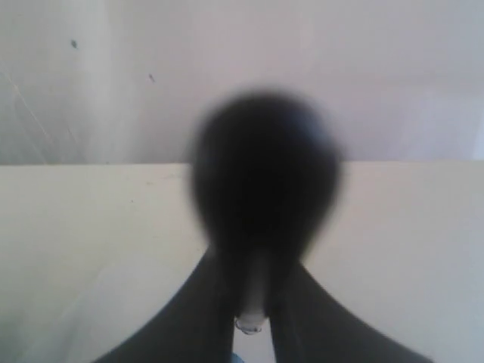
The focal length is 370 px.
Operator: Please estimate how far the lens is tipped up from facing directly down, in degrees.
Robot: 46 degrees
